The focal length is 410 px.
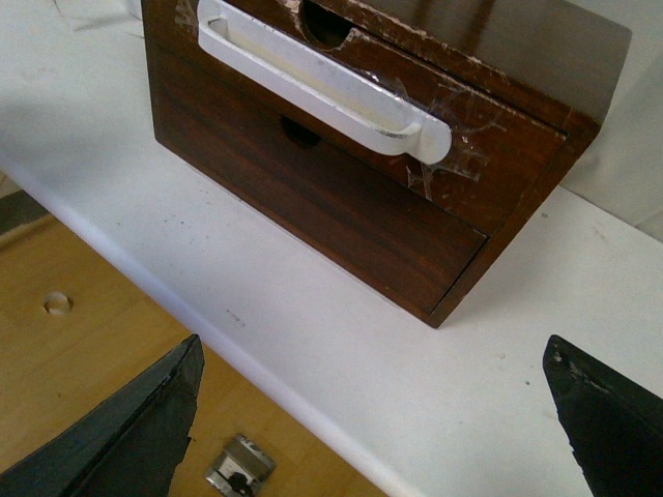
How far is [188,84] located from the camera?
1.184 feet

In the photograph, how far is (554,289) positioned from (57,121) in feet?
1.852

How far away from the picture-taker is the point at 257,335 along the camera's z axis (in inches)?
12.85

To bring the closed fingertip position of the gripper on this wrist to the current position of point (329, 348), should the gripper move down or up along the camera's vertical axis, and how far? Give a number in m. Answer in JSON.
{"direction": "down", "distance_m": 0.055}

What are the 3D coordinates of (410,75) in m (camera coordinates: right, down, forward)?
(0.047, -0.107, 0.246)

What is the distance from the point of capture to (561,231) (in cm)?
51.8

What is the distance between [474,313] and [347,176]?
0.612ft

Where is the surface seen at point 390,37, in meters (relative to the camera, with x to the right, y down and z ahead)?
(0.035, -0.129, 0.245)

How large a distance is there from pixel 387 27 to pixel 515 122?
0.093 metres

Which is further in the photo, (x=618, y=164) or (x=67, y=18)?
(x=67, y=18)

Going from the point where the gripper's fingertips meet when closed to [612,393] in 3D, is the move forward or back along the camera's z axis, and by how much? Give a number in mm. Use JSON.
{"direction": "back", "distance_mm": 23}

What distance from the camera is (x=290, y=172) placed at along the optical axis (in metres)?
0.353

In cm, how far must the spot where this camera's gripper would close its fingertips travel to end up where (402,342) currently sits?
26.4

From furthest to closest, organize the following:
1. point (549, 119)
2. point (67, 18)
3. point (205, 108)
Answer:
1. point (67, 18)
2. point (205, 108)
3. point (549, 119)

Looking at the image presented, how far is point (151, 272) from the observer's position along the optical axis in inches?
13.46

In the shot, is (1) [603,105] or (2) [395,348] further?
(2) [395,348]

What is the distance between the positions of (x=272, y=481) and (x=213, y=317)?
2.508ft

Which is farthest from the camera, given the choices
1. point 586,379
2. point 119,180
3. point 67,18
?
point 67,18

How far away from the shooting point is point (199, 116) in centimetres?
37.8

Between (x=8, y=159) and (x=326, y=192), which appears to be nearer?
(x=326, y=192)

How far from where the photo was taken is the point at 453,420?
0.318 m

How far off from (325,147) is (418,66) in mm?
96

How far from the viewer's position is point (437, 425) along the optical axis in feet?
1.028

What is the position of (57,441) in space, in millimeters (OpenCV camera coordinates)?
(-45, 31, 67)

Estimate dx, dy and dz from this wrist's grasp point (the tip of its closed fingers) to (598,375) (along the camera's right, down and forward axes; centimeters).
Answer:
(4.6, 0.2, -1.8)

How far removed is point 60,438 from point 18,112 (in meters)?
0.497

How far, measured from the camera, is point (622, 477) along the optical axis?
0.250 feet
